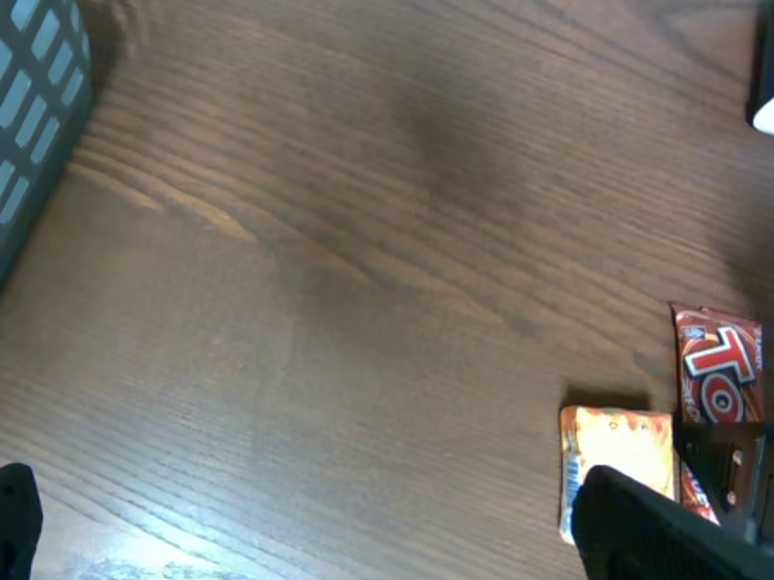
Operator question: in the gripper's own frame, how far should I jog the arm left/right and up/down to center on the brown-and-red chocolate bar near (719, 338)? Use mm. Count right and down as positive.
255, 99
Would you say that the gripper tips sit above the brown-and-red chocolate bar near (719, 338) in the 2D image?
no
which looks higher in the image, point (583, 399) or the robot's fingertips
point (583, 399)
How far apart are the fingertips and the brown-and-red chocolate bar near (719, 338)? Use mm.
354
